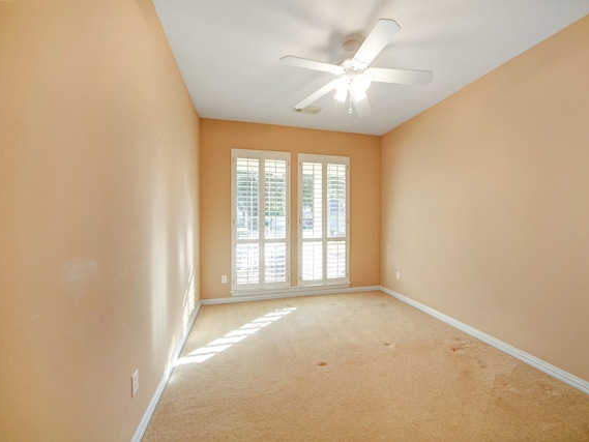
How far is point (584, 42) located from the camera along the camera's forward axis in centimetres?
171

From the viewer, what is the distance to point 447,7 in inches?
65.4

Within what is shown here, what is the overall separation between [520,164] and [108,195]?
3067 mm

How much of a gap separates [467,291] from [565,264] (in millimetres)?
980

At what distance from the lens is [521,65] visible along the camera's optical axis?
2.11 metres

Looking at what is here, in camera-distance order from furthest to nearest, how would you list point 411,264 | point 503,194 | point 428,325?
point 411,264 → point 428,325 → point 503,194

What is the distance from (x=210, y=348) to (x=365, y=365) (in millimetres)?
1491

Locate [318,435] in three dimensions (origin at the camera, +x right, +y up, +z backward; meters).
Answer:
(0.15, -1.28, -1.48)

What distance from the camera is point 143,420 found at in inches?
60.2

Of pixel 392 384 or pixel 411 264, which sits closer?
pixel 392 384

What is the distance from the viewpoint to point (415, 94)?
9.30 feet

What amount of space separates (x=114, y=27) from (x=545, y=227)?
10.4 ft

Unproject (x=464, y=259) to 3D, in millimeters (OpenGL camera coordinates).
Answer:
(1940, -436, -2737)

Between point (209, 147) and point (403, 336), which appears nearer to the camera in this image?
point (403, 336)

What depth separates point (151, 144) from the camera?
169 centimetres

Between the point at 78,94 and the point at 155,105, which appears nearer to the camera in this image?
the point at 78,94

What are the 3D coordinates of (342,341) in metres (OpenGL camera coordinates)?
(0.50, -1.25, -2.56)

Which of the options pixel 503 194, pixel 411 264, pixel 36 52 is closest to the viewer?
pixel 36 52

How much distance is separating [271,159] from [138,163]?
2.50 metres

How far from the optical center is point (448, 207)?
116 inches

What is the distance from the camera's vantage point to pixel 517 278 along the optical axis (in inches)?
86.0

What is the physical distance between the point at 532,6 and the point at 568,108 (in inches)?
30.9

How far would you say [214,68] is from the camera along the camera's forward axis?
2424mm
